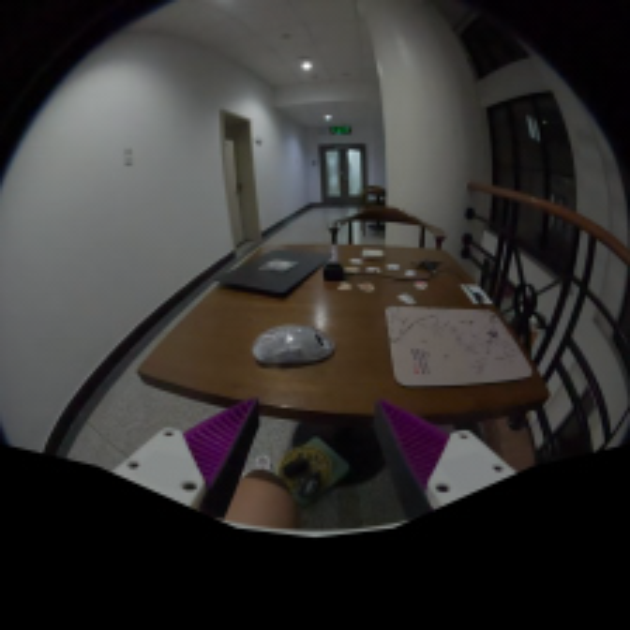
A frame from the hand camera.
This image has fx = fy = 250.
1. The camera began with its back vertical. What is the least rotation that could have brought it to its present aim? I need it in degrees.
32
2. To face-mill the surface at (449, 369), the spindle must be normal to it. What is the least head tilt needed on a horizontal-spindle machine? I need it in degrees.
89
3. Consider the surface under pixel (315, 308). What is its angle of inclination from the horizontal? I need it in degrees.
0
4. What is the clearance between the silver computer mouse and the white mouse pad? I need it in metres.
0.09
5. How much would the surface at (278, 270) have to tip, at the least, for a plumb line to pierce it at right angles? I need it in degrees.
1
